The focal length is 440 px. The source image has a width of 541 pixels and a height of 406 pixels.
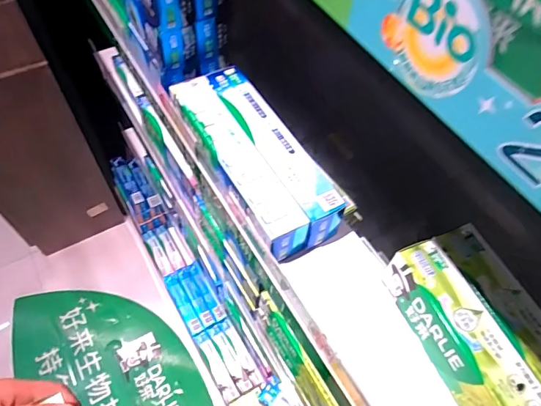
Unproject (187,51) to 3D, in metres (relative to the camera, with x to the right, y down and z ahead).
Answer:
(-0.099, -0.179, 0.520)

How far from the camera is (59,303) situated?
56.71 inches

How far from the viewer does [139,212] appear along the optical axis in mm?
1278

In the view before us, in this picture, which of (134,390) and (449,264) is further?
(134,390)

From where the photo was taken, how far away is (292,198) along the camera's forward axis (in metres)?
0.43

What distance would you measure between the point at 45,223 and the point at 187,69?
3.880ft

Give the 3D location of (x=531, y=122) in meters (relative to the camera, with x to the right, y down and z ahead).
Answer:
(0.119, -0.037, 0.200)

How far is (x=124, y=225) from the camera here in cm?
155.8

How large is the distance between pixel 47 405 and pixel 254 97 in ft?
1.19

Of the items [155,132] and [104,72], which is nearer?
[155,132]

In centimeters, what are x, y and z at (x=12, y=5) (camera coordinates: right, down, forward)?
(-52.9, -40.5, 90.0)

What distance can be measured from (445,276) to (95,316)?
4.289 ft

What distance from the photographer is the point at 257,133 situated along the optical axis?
0.48 metres

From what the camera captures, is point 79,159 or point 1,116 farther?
point 79,159

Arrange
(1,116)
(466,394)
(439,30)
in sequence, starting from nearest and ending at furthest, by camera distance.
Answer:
1. (439,30)
2. (466,394)
3. (1,116)

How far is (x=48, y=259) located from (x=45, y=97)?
0.64 meters

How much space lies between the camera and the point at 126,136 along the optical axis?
1.31 m

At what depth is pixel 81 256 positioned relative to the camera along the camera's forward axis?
1.55 meters

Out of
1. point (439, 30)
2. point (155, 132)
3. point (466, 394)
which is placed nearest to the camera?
point (439, 30)

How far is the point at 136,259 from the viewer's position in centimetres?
156.3

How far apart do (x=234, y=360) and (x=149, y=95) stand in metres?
0.74

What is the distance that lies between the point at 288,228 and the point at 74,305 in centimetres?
125.9

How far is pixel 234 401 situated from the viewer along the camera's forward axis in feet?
3.44
